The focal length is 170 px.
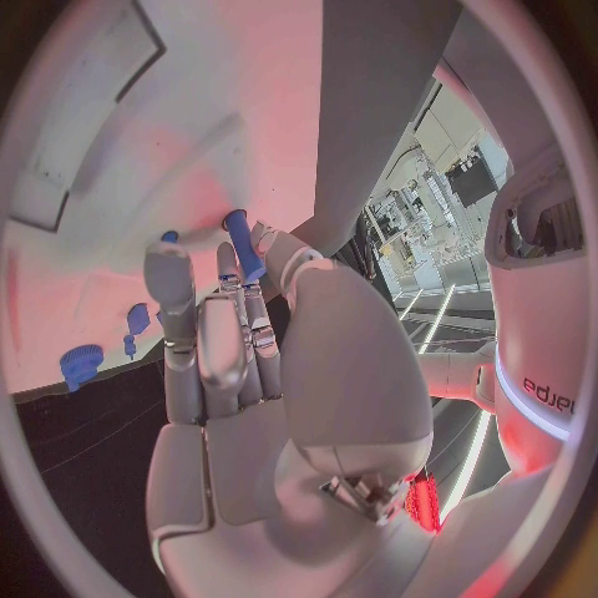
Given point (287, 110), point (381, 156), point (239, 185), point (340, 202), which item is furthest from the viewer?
point (340, 202)

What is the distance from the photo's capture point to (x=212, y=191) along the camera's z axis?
0.293 feet

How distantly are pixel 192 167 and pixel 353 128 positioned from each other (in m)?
0.128

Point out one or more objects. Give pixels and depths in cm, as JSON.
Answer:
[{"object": "blue peg", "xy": [243, 243], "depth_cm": 11.4}]

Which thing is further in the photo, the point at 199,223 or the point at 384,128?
the point at 384,128

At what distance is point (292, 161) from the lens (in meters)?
0.111

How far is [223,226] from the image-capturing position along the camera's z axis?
0.122 meters

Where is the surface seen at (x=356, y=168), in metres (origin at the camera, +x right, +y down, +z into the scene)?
(0.078, -0.126, 0.173)

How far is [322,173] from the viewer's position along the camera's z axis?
147 millimetres

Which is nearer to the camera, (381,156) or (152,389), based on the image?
(381,156)

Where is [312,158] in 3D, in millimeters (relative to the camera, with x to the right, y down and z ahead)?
(16, -93, 121)

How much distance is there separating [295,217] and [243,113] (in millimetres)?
137

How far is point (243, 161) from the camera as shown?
3.40 inches

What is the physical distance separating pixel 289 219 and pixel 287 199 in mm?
38

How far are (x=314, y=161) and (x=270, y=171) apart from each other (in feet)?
0.141

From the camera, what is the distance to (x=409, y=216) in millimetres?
2815

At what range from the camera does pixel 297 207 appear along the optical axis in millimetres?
176

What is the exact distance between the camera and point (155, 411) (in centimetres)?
62.5
